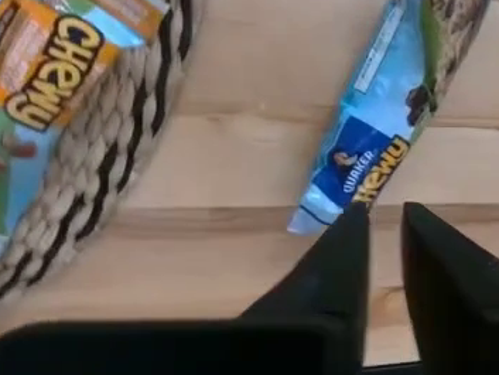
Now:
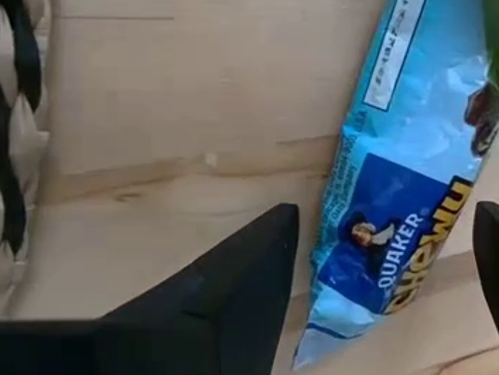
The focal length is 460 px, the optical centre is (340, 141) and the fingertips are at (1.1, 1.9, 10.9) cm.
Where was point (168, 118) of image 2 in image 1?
[244, 78]
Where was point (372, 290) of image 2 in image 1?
[340, 193]
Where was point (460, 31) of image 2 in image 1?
[410, 54]
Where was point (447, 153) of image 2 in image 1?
[393, 121]
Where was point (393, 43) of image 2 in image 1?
[374, 55]
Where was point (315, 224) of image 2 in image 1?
[315, 156]
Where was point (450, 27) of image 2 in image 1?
[405, 51]
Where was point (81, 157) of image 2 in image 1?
[196, 91]
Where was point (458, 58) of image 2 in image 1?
[408, 69]
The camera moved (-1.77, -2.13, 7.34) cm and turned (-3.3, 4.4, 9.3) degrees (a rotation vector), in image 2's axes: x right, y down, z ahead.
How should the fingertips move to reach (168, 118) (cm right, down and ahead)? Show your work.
In image 1: (244, 78)
Lens distortion: small
Corrected for the turn = (244, 78) rotated by (3.3, -4.4, -9.3) degrees = (194, 69)
Disparity in y = 69 - 118 = -49 px
Pixels from centre = 69 - 141 = -72 px
Depth = (focal length · move down - pixels from centre · move ahead) / disparity = (460 · (-2.13) - (-72) · 7.34) / (-49) = (-979.8 - (-528.48)) / (-49) = -451.32 / (-49) = 9.2 cm
Right of the camera = (x - centre x) · depth / focal length = (168 - 340) · 9.2 / 460 = -3.4 cm
Down from the camera = (y - centre y) · depth / focal length = (118 - 141) · 9.2 / 460 = -0.5 cm
From the fingertips = (right, down, depth) - fingertips = (-3.4, -0.5, 9.2) - (1.1, 1.9, 10.9) = (-4.5, -2.4, -1.7) cm
Between the fingers? no
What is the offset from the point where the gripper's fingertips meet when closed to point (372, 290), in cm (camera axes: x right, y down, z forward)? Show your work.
In image 1: (340, 193)
Lens distortion: small
Corrected for the turn = (340, 193) rotated by (3.3, -4.4, -9.3) degrees = (311, 169)
Disparity in y = 169 - 290 = -121 px
Pixels from centre = 169 - 141 = 28 px
Depth = (focal length · move down - pixels from centre · move ahead) / disparity = (460 · (-2.13) - 28 · 7.34) / (-121) = (-979.8 - 205.52) / (-121) = -1185.32 / (-121) = 9.8 cm
Right of the camera = (x - centre x) · depth / focal length = (372 - 340) · 9.8 / 460 = 0.7 cm
Down from the camera = (y - centre y) · depth / focal length = (290 - 141) · 9.8 / 460 = 3.2 cm
From the fingertips = (right, down, depth) - fingertips = (0.7, 3.2, 9.8) - (1.1, 1.9, 10.9) = (-0.4, 1.3, -1.1) cm
Between the fingers? yes
